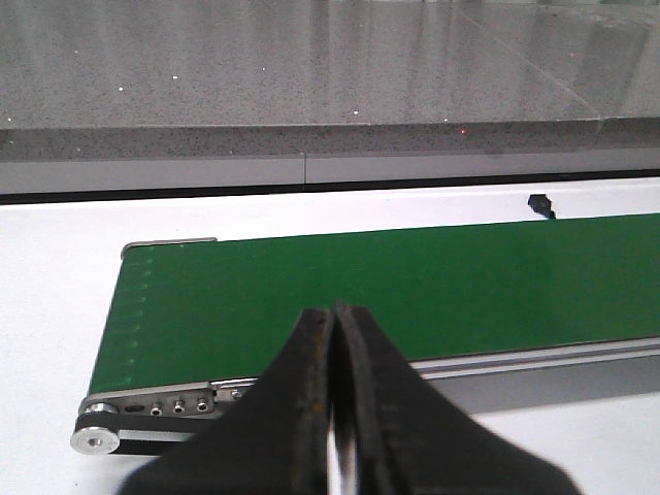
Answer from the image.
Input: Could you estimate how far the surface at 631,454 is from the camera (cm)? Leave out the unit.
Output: 37.4
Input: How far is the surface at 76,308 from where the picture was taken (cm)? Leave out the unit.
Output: 47.0
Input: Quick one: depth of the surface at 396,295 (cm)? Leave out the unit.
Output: 40.4
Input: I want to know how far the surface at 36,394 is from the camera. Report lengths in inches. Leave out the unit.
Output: 15.6
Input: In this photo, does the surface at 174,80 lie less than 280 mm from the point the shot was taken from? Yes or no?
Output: no
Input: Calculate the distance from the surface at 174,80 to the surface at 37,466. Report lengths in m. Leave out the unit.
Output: 0.489
